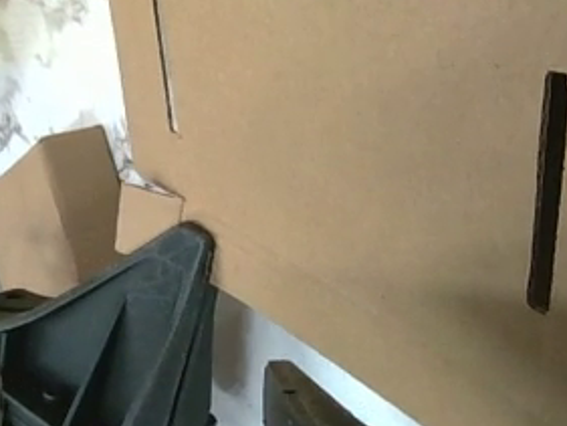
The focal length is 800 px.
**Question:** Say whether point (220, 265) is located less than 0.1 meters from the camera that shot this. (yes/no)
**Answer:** No.

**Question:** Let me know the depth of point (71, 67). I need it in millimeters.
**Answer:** 362 millimeters.

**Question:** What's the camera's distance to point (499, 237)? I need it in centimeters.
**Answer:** 14.2 centimeters.

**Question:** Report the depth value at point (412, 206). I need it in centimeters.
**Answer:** 15.8 centimeters.

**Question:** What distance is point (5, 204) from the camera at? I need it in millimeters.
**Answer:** 406 millimeters.

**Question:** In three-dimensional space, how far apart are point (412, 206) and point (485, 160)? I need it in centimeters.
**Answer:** 2.2 centimeters.

